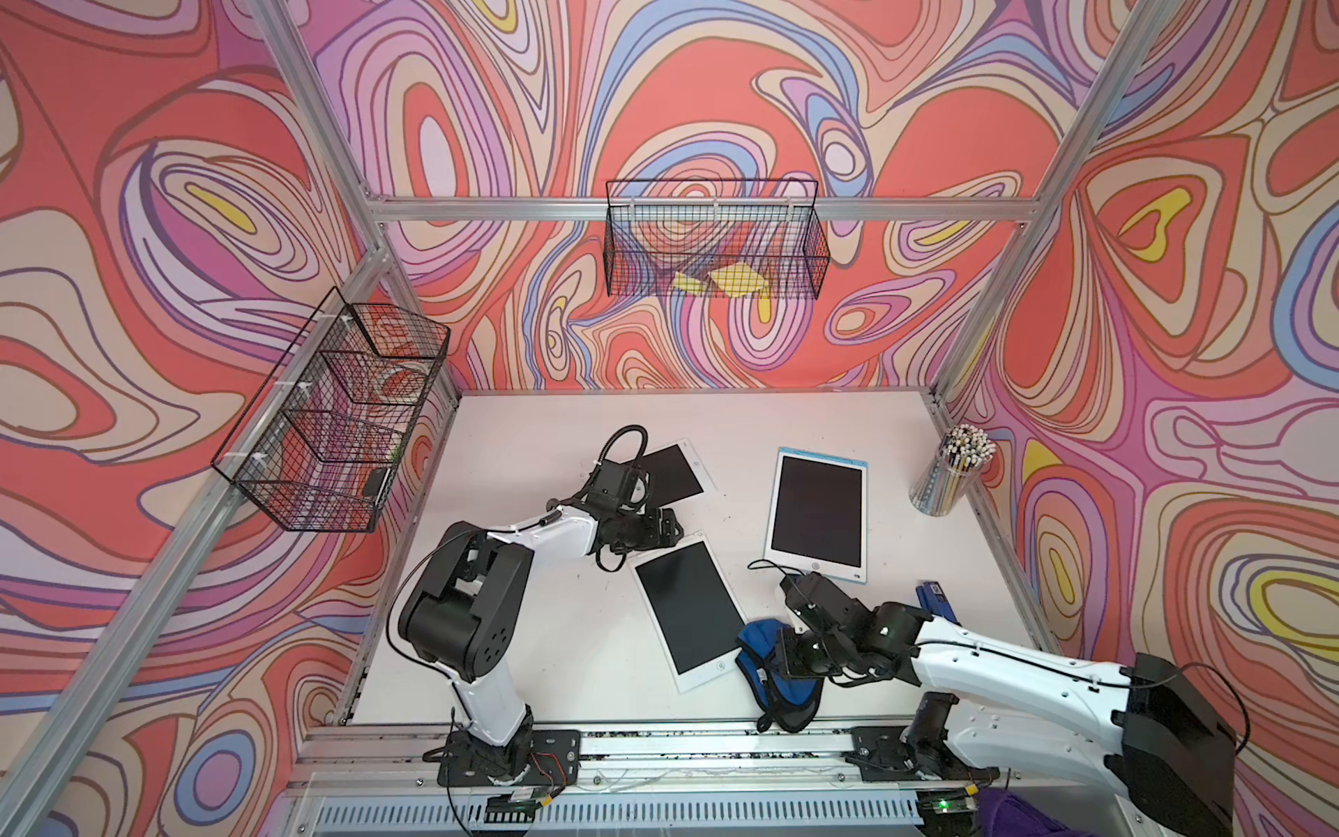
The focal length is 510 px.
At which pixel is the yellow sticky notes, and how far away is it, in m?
(734, 278), 0.927 m
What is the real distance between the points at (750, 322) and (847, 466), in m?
0.377
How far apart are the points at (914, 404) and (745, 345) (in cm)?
43.4
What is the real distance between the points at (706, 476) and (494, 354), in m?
0.566
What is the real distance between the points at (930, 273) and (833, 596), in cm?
73.8
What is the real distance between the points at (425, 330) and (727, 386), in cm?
68.2
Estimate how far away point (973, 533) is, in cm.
100.2
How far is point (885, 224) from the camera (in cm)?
96.7
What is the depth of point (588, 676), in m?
0.835
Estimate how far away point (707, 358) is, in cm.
120.8
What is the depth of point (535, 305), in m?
1.089
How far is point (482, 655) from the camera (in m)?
0.478
